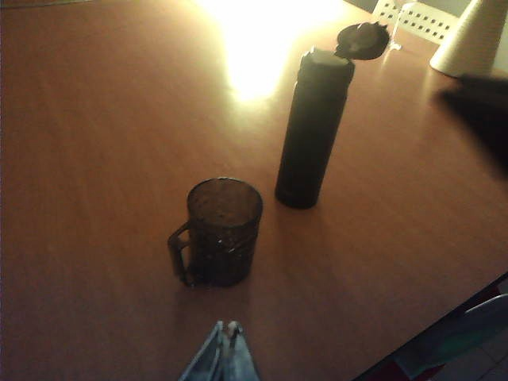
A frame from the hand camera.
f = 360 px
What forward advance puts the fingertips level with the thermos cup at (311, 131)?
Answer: 14.4 in from the fingertips.
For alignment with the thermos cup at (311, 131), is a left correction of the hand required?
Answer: No.
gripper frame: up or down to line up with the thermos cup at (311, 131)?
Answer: Move the gripper down.
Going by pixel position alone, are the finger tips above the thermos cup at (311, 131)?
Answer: No.
